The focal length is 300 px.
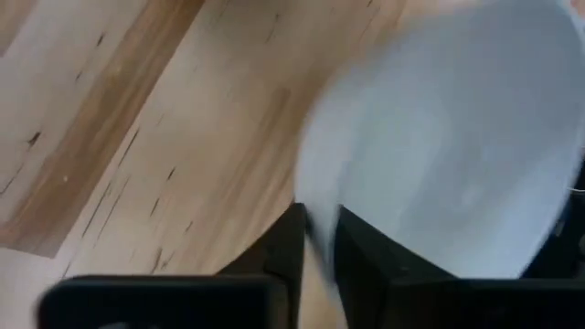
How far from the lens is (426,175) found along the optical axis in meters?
0.152

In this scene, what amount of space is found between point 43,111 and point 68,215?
0.042 m

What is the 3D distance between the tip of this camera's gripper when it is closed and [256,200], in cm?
6.1

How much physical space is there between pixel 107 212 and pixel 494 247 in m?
0.192

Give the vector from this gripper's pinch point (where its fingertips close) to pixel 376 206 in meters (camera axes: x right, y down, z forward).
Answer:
(0.028, -0.001, 0.027)

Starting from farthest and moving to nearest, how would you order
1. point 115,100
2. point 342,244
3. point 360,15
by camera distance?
point 360,15, point 115,100, point 342,244

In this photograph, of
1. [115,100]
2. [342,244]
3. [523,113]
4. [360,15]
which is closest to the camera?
[342,244]

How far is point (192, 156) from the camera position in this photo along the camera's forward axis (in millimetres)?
141

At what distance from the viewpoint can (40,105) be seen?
11.0 centimetres

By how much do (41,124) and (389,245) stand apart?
5.14 inches

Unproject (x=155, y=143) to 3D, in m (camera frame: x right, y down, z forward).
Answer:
(-0.062, -0.011, 0.133)

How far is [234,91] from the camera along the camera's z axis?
0.147 m

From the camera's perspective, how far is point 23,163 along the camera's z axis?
0.110 metres

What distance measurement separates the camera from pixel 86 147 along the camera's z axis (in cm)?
12.0

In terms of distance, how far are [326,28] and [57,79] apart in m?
0.130

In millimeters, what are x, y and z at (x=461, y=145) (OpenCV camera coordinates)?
(88, -11, 155)

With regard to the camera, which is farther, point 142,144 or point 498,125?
point 498,125

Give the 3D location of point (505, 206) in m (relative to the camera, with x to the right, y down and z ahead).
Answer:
(0.114, 0.022, 0.159)

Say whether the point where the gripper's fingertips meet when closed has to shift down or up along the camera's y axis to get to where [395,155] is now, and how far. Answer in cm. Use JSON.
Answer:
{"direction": "up", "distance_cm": 2.4}

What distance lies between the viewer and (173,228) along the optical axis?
0.142 meters

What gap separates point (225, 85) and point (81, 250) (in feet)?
0.316

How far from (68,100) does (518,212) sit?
221 millimetres

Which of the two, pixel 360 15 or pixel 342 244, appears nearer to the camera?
pixel 342 244

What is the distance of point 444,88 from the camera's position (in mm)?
139

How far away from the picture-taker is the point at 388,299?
0.058 meters

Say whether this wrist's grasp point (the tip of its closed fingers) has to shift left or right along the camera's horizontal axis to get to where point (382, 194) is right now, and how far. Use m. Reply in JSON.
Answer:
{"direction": "right", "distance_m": 0.031}

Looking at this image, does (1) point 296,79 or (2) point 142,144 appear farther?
(1) point 296,79
